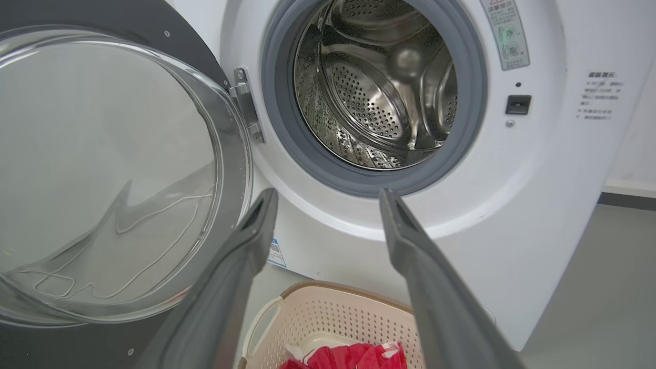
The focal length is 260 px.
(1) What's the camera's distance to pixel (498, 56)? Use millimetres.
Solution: Roughly 280 mm
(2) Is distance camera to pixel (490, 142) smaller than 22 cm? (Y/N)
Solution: N
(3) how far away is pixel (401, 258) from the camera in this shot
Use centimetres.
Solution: Roughly 9 cm
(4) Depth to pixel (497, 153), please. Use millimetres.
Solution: Roughly 333 mm
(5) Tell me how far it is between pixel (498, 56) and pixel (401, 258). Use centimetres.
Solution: Roughly 30 cm
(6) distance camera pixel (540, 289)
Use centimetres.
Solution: Roughly 39 cm
